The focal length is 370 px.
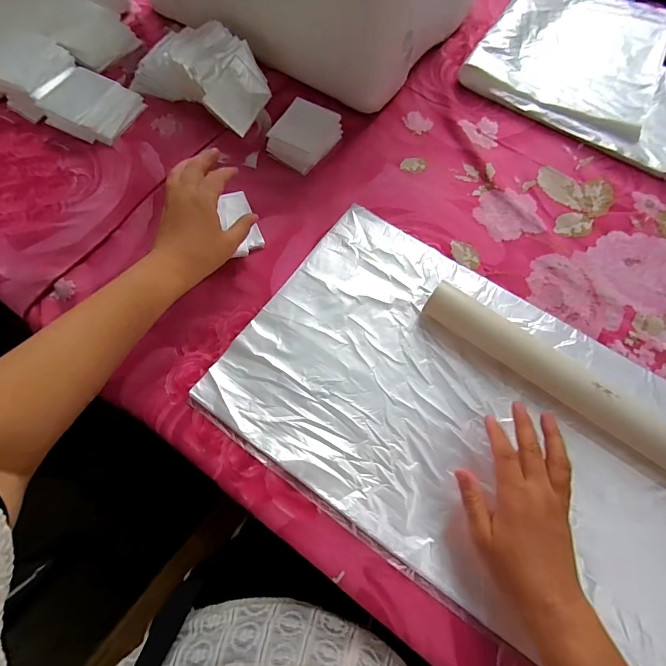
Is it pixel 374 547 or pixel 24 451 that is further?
pixel 374 547

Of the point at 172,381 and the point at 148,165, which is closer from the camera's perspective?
the point at 172,381

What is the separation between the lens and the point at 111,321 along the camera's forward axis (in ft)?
0.95

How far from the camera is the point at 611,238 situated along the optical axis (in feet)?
1.45

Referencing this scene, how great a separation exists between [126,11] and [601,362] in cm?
82.8

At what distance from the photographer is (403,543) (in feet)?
1.06

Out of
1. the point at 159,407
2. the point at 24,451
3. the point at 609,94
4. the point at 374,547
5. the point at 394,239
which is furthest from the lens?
the point at 609,94

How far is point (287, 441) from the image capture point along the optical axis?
0.36 metres

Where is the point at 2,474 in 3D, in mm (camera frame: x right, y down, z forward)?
(-211, 90, 235)

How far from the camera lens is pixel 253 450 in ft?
1.16

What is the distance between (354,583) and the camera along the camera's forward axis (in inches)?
12.62

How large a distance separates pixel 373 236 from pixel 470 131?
0.22 meters

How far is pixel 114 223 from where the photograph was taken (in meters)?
0.45

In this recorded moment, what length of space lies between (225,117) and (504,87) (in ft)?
1.25

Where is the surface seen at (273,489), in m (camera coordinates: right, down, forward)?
(-0.056, 0.148, 0.345)

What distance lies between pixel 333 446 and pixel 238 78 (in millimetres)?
478

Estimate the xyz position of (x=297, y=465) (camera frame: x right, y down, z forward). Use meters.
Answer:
(-0.033, 0.125, 0.346)

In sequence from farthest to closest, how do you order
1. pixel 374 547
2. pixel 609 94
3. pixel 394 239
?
pixel 609 94, pixel 394 239, pixel 374 547

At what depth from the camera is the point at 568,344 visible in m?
0.39

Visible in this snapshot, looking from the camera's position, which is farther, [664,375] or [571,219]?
[571,219]

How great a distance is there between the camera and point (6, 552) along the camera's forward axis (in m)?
0.20

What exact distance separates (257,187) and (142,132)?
0.611ft

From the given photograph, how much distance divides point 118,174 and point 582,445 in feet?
2.02
